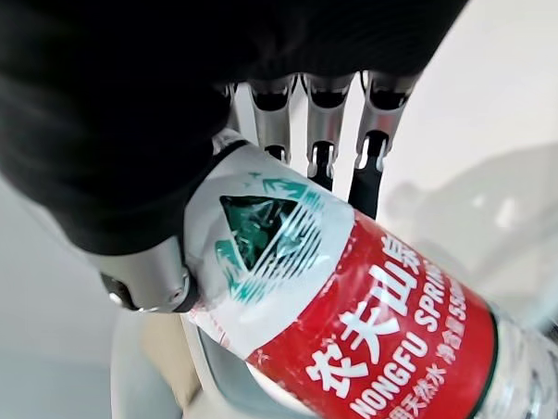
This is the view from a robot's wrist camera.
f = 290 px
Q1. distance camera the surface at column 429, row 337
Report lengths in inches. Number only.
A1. 3.1

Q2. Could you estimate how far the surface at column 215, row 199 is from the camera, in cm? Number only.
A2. 8.4

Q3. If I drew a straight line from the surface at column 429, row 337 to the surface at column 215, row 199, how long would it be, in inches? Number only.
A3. 2.7

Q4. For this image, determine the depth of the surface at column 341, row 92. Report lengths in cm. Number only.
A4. 11.2

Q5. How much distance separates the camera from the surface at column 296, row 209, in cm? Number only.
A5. 8.3

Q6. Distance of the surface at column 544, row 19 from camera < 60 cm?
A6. yes

